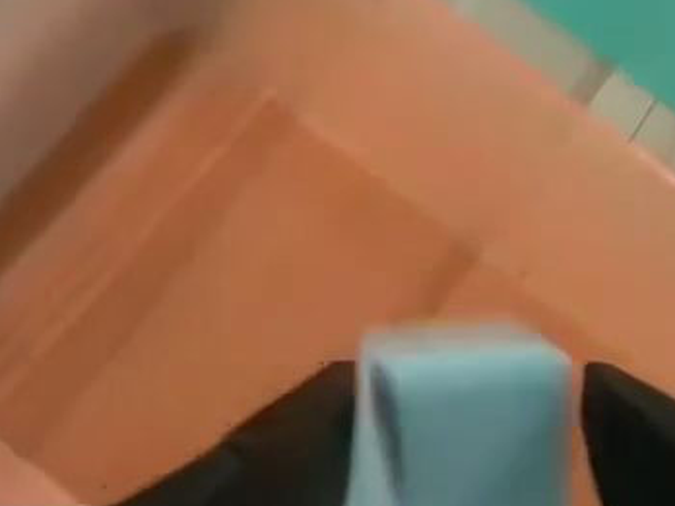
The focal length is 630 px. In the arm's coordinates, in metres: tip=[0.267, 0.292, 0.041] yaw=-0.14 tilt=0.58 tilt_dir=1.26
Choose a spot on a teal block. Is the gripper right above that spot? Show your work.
Teal block: pixel (462, 439)
Going straight down, the gripper lands at: (479, 394)
Offset right in the picture ≈ -0.004 m
Offset up in the picture ≈ -0.007 m
Picture right, in the arm's axes = (cos(yaw), sin(yaw)) = (cos(-0.14), sin(-0.14)) = (0.990, -0.140)
Picture up, in the arm's axes = (-sin(yaw), cos(yaw)) = (0.140, 0.990)
Move = offset right × picture right + offset up × picture up = -0.004 × (0.990, -0.140) + (-0.007) × (0.140, 0.990) = (-0.005, -0.006) m
Goal = tip + move = (0.267, 0.292) + (-0.005, -0.006) = (0.262, 0.286) m
Distance to move = √((-0.005)² + (-0.006)²) = 0.008 m
Lined up (within 0.02 m)? 0.008 < 0.02, so yes
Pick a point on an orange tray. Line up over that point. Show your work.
Orange tray: pixel (185, 183)
Going straight down, the gripper lands at: (479, 394)
Offset right in the picture ≈ -0.067 m
Offset up in the picture ≈ 0.056 m
Picture right, in the arm's axes = (cos(yaw), sin(yaw)) = (cos(-0.14), sin(-0.14)) = (0.990, -0.140)
Picture up, in the arm's axes = (-sin(yaw), cos(yaw)) = (0.140, 0.990)
Move = offset right × picture right + offset up × picture up = -0.067 × (0.990, -0.140) + 0.056 × (0.140, 0.990) = (-0.058, 0.065) m
Goal = tip + move = (0.267, 0.292) + (-0.058, 0.065) = (0.209, 0.357) m
Distance to move = √((-0.058)² + 0.065²) = 0.087 m
Lined up already (within 0.02 m)? 0.087 ≥ 0.02, so no
